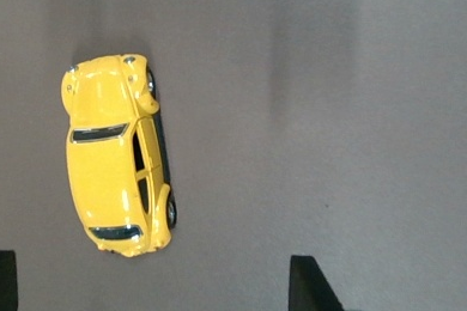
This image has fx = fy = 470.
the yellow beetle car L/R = left
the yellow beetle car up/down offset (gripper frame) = up by 3.3 cm
